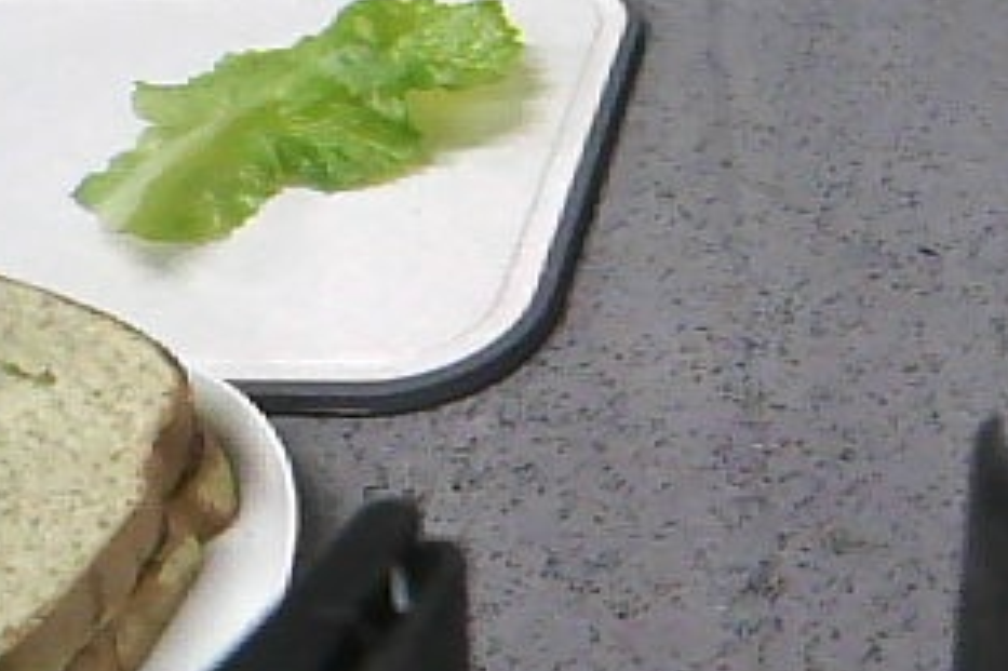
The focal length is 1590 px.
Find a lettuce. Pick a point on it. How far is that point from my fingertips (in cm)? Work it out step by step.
Where the fingertips would meet: pixel (711, 604), depth: about 11.7 cm
Lettuce: pixel (309, 115), depth: about 52.1 cm
Forward = object depth - fingertip depth = 52.1 - 11.7 = 40.4 cm
Right of the fingertips: about -12.1 cm
Down from the fingertips: about -4.9 cm
Distance = sqrt(forward^2 + right^2 + down^2) = sqrt(40.4^2 + (-12.1)^2 + (-4.9)^2) = 42.5 cm
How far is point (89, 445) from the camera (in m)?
0.362
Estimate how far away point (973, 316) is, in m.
0.435
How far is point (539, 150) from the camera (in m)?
0.518
